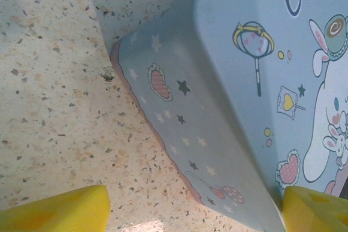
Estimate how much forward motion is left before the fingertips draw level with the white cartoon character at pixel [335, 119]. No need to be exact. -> 0.04 m
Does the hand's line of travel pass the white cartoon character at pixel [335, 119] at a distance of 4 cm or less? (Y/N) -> N
